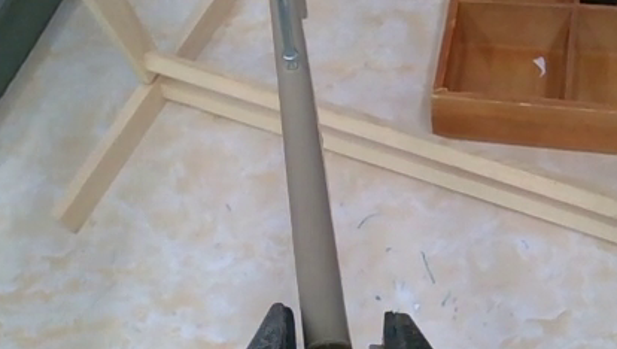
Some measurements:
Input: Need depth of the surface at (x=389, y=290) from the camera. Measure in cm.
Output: Approx. 42 centimeters
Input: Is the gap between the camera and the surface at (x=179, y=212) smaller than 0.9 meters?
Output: Yes
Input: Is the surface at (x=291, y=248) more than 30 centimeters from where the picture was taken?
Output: Yes
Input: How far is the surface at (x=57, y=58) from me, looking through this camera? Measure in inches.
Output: Approx. 23 inches
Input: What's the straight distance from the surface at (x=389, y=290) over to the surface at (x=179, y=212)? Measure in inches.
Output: Approx. 7 inches
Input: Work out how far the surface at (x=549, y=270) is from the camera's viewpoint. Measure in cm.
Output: Approx. 40 centimeters
